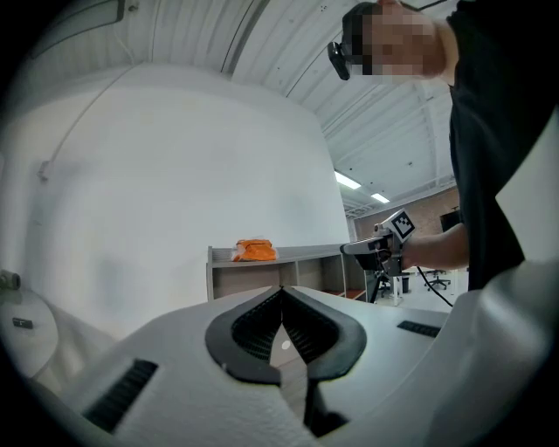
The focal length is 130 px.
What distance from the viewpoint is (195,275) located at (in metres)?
0.424

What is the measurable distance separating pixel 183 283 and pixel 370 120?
8.365 ft

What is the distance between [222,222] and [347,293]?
2.803 feet

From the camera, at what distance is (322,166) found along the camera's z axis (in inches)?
41.15

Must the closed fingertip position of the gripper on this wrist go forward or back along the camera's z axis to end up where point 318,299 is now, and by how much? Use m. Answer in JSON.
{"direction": "back", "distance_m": 0.027}

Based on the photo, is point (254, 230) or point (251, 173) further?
point (251, 173)

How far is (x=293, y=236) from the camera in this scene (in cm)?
69.2

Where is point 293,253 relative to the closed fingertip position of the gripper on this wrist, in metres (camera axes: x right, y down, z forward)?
(0.061, 0.109, 0.540)

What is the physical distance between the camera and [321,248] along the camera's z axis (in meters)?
0.766

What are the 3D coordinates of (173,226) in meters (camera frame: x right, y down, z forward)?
(-0.403, 0.020, 0.425)

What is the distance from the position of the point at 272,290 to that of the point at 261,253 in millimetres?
400

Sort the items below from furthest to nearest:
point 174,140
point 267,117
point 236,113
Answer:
point 267,117 > point 236,113 > point 174,140

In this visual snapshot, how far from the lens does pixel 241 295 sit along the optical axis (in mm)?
87

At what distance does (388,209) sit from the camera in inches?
176.16

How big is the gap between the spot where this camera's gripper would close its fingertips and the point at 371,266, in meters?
0.331

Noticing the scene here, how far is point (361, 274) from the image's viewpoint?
0.779 m

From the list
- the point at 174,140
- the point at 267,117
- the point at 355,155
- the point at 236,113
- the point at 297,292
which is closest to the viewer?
the point at 297,292

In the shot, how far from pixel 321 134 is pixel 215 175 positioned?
4.148 feet

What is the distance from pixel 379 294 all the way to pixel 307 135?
12.242 ft

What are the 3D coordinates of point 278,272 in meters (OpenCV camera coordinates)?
(-0.005, 0.243, 0.596)

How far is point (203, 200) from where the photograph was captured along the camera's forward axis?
51.0 cm

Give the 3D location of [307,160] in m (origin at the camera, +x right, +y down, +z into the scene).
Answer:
(0.213, -0.471, 0.951)

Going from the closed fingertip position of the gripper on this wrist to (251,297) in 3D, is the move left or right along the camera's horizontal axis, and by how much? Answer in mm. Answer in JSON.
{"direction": "left", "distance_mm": 27}

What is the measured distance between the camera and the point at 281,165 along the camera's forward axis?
2.599ft

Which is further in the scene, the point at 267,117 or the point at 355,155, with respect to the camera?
the point at 355,155

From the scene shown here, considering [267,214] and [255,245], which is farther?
[267,214]

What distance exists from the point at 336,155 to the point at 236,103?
2.035 m
